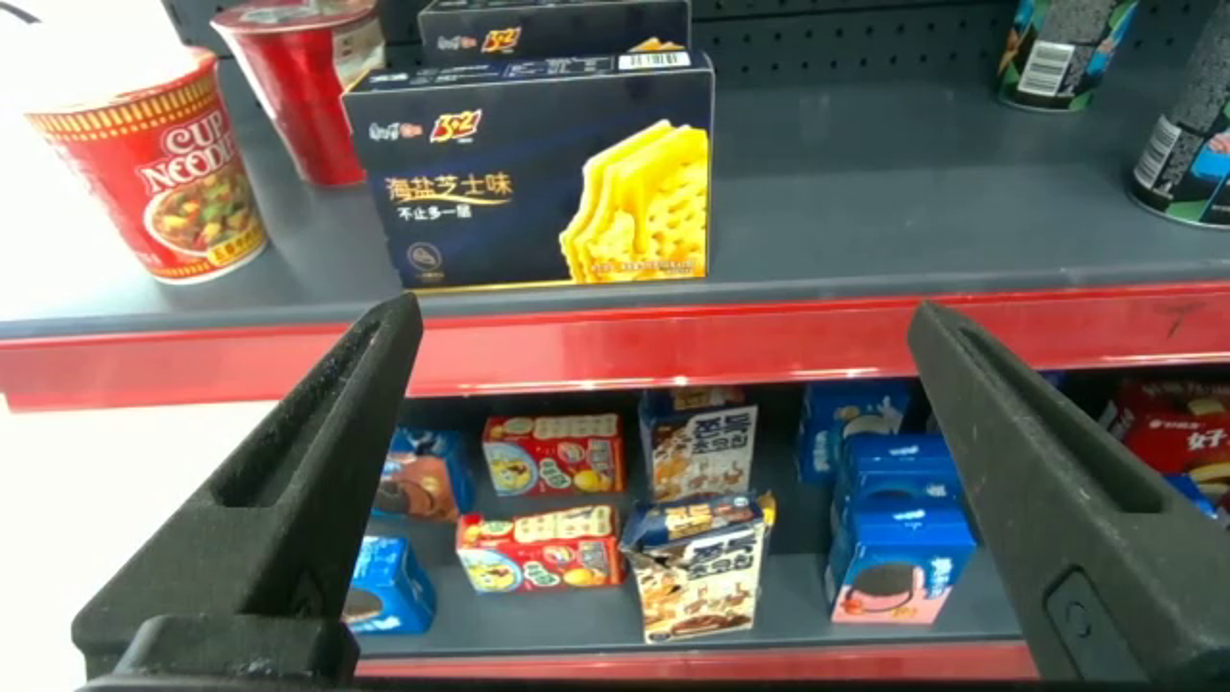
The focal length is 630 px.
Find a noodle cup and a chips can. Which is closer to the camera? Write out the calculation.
Noodle cup: at (304, 45), depth ≈ 34.8 cm
Chips can: at (147, 145), depth ≈ 29.4 cm
Depths: 29.4 < 34.8
Closer: chips can
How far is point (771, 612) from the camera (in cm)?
57.9
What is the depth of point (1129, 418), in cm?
62.4
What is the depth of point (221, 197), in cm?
32.9
